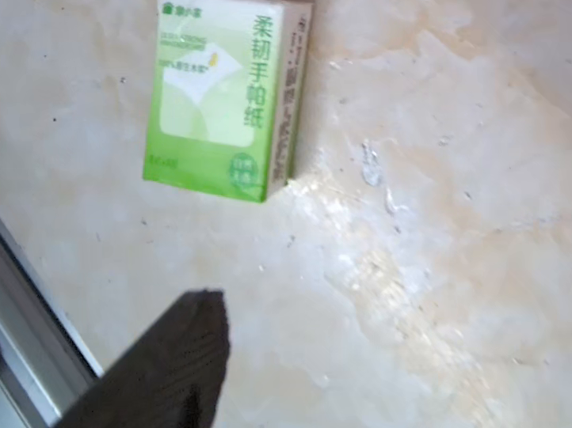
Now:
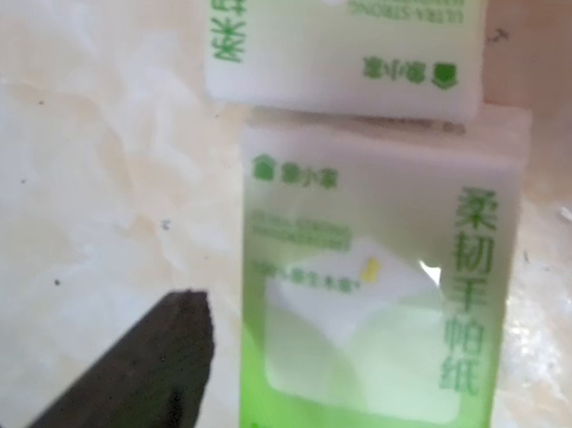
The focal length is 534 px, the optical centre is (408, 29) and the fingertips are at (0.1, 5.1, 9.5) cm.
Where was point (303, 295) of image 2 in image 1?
[181, 76]
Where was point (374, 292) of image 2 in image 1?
[214, 72]
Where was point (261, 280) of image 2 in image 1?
[162, 70]
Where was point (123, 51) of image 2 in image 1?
out of view
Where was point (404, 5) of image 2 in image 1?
out of view
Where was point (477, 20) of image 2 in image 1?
out of view
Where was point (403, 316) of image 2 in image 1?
[227, 85]
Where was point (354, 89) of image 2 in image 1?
out of view
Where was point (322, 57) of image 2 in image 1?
out of view
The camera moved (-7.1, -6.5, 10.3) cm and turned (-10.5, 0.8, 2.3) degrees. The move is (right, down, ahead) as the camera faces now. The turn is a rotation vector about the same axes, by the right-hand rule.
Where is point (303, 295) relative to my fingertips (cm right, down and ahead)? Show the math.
Match in image 1: (181, 76)
Lens distortion: small
Corrected for the turn = (181, 76) rotated by (10.5, -0.8, -2.3) degrees = (172, -13)
Parallax in y = -13 − 295 = -308 px
Pixels from centre = -13 − 29 = -42 px
Depth = (focal length × move down − pixels from centre × move ahead) ÷ parallax = (534 × (-6.5) − (-42) × 10.3) ÷ (-308) = (-3471 − (-432.6)) ÷ (-308) = -3038.4 ÷ (-308) = 9.9 cm
Right of the camera ≈ -1.9 cm
Down from the camera ≈ 4.6 cm
From the fingertips = (right, down, depth) − fingertips = (-1.9, 4.6, 9.9) − (0.1, 5.1, 9.5) = (-2.0, -0.5, 0.4) cm
Would the fingertips close on that exact spot? maybe
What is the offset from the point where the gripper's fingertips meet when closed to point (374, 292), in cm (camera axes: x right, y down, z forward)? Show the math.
Match in image 1: (214, 72)
Lens distortion: small
Corrected for the turn = (214, 72) rotated by (10.5, -0.8, -2.3) degrees = (205, -18)
Parallax in y = -18 − 292 = -310 px
Pixels from centre = -18 − 29 = -47 px
Depth = (focal length × move down − pixels from centre × move ahead) ÷ parallax = (534 × (-6.5) − (-47) × 10.3) ÷ (-310) = (-3471 − (-484.1)) ÷ (-310) = -2986.9 ÷ (-310) = 9.6 cm
Right of the camera ≈ -0.6 cm
Down from the camera ≈ 4.4 cm
From the fingertips = (right, down, depth) − fingertips = (-0.6, 4.4, 9.6) − (0.1, 5.1, 9.5) = (-0.7, -0.7, 0.1) cm
Would the fingertips close on that exact spot? yes
